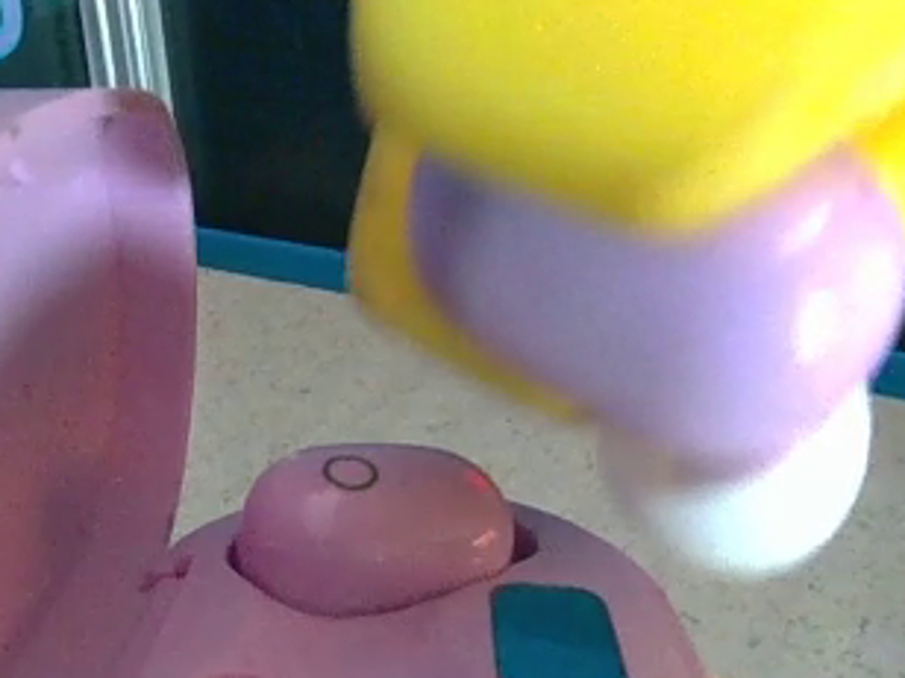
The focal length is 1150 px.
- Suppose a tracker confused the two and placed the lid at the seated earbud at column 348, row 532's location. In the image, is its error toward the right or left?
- right
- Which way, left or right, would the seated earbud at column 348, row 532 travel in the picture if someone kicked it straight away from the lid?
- right
